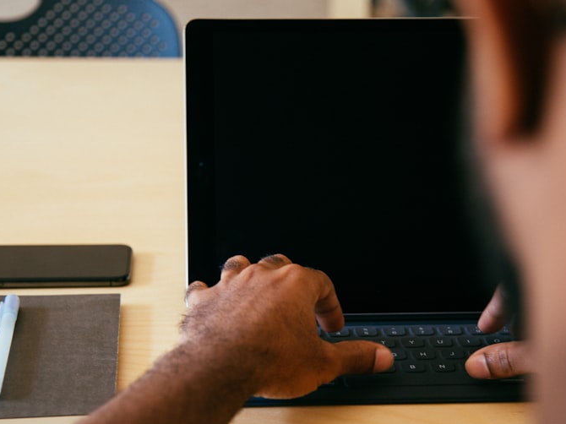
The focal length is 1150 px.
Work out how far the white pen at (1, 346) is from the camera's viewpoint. 78.6 cm
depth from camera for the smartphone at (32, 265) 88.8 cm
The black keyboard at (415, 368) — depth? 79.9 cm
